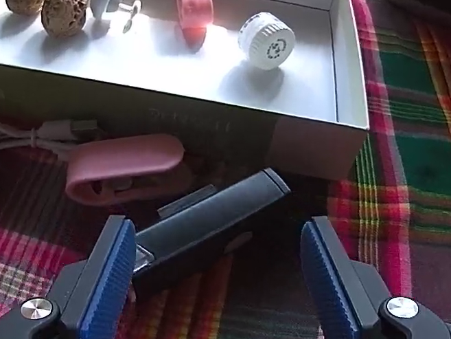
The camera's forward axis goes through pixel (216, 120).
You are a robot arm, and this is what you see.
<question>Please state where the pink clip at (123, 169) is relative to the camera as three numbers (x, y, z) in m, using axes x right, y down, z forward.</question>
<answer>(-0.034, 0.018, 0.154)</answer>
